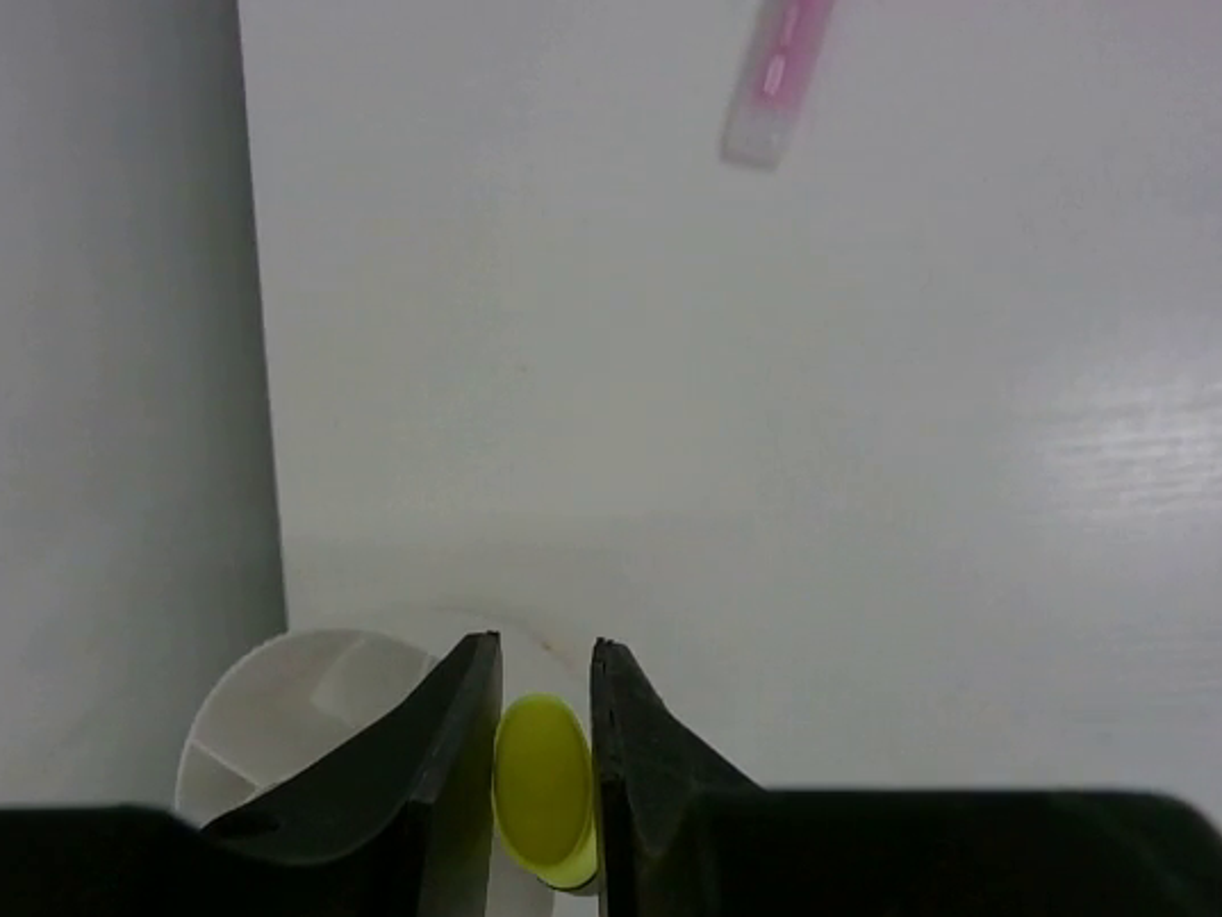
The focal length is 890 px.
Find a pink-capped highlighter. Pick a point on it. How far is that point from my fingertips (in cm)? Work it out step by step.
Where the fingertips would meet: at (541, 657), depth ~ 14.9 cm
Pink-capped highlighter: at (752, 135), depth ~ 33.4 cm
Ahead = object depth - fingertip depth = 33.4 - 14.9 = 18.5 cm
Right of the fingertips ~ 7.1 cm
Down from the fingertips ~ -17.3 cm
Straight-line distance = sqrt(ahead**2 + right**2 + down**2) = sqrt(18.5**2 + 7.1**2 + (-17.3)**2) = 26.3 cm
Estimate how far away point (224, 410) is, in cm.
48.8
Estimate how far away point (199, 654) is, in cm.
46.8
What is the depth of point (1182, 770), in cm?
29.8
